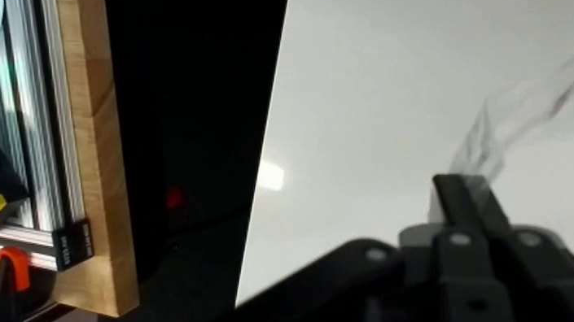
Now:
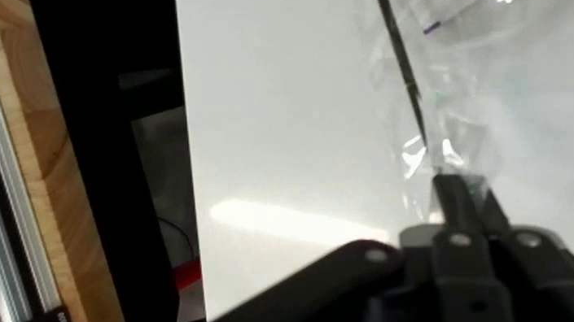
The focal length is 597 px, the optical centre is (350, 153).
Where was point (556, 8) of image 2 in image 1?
[543, 124]
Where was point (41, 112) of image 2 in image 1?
[97, 60]
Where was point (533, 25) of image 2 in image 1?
[528, 129]
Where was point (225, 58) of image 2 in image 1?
[312, 85]
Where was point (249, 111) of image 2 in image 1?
[321, 124]
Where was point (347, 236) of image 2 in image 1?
[374, 219]
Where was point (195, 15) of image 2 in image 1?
[295, 49]
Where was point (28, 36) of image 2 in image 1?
out of view
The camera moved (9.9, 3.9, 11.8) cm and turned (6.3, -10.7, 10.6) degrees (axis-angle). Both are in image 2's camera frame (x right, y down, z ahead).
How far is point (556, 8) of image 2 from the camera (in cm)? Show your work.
Same point in image 1: (543, 124)
Lens distortion: small
With the camera's turn undone = (543, 124) rotated by (-6.3, 10.7, -10.6) degrees = (671, 141)
Shift in y = 141 − 8 = 133 px
Pixels from centre = 141 − 153 = -12 px
Depth = (focal length × move down − pixels from centre × move ahead) ÷ shift = (597 × 3.9 − (-12) × 11.8) ÷ 133 = (2328.3 − (-141.6)) ÷ 133 = 2469.9 ÷ 133 = 18.6 cm
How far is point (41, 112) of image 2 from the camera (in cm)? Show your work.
Same point in image 1: (97, 60)
Lens distortion: small
With the camera's turn undone = (97, 60) rotated by (-6.3, 10.7, -10.6) degrees = (215, 165)
Shift in x = 215 − 41 = 174 px
Pixels from centre = 215 − 350 = -135 px
Depth = (focal length × move right − pixels from centre × move ahead) ÷ shift = (597 × 9.9 − (-135) × 11.8) ÷ 174 = (5910.3 − (-1593)) ÷ 174 = 7503.3 ÷ 174 = 43.1 cm
